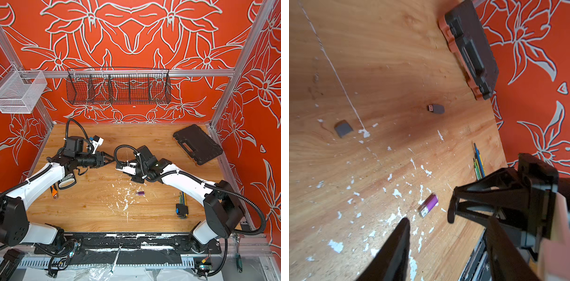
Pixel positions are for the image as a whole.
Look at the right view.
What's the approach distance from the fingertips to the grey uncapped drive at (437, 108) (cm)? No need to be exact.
30
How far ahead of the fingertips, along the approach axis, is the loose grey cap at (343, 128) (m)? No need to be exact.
0.14
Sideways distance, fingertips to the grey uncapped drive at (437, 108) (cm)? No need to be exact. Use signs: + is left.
3
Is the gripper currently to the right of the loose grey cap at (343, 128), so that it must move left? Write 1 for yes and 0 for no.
1
